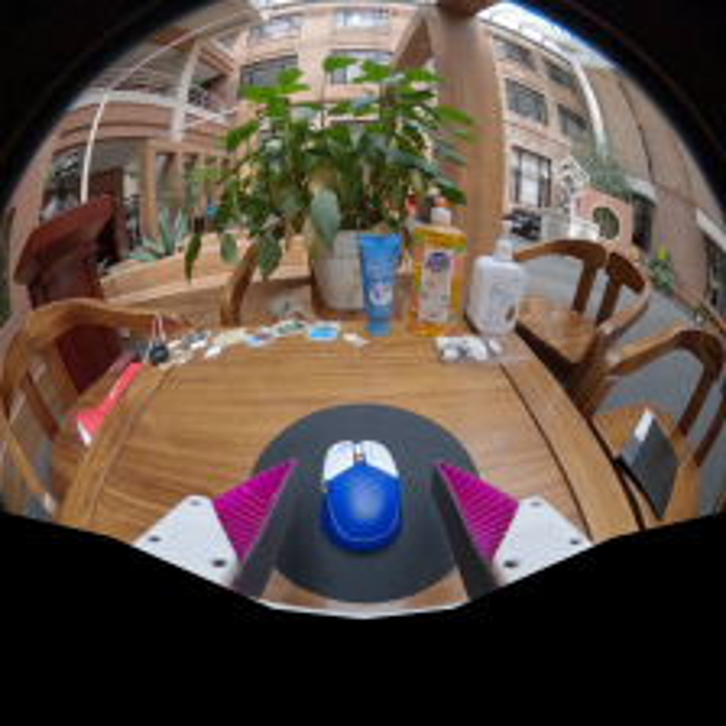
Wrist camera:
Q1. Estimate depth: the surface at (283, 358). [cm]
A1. 40.9 cm.

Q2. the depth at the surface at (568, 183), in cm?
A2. 356.5 cm.

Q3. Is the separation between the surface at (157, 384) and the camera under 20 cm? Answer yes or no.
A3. No.

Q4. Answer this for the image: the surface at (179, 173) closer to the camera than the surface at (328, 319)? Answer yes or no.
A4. No.

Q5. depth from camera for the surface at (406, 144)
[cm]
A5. 69.6 cm.

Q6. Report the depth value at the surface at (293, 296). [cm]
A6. 112.5 cm.

